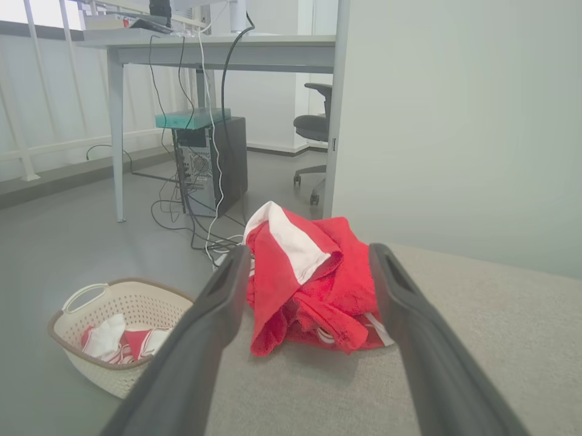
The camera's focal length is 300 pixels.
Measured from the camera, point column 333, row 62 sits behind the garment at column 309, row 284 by 547 millimetres.
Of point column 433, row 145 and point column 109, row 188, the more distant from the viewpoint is point column 109, row 188.
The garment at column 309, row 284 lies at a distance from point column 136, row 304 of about 723 millimetres.
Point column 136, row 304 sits 841 millimetres from the camera.
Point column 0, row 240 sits 1408 millimetres from the camera.
